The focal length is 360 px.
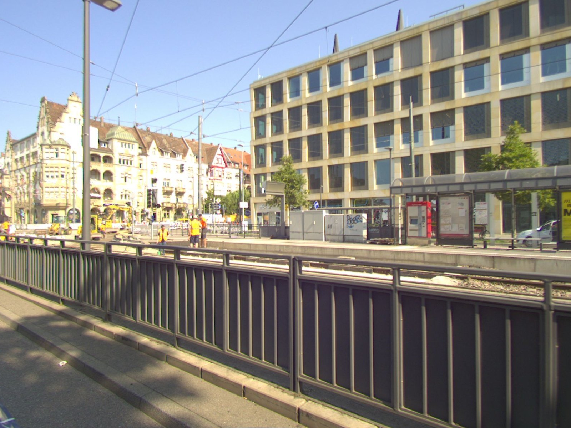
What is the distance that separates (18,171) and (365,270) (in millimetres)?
87686

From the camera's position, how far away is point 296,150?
43.3m

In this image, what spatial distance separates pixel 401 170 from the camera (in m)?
35.6

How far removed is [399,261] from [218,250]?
936 cm

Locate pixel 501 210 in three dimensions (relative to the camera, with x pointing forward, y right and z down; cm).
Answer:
(1491, 862, -13)

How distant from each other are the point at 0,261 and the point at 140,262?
3.12 meters

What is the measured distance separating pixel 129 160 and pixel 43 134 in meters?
16.0

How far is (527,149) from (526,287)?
19055 mm

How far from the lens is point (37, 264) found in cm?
565

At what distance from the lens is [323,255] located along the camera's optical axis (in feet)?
48.5

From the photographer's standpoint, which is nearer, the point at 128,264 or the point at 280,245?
the point at 128,264

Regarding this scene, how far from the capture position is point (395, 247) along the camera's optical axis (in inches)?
555

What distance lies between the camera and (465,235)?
15613mm

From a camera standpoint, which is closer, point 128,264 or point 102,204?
point 128,264

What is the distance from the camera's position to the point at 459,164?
106 feet

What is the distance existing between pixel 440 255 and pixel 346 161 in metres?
27.6

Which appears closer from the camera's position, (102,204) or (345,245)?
(345,245)

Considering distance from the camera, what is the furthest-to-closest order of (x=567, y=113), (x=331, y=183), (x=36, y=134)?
(x=36, y=134) → (x=331, y=183) → (x=567, y=113)

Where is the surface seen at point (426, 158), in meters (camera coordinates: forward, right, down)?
(33.97, 13.03, -5.02)

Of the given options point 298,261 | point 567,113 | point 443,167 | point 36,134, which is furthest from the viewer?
point 36,134

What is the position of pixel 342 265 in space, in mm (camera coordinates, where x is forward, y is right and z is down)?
(11582, 1800, 1592)

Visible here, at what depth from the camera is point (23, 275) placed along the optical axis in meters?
6.14

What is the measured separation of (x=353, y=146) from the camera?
3852 centimetres
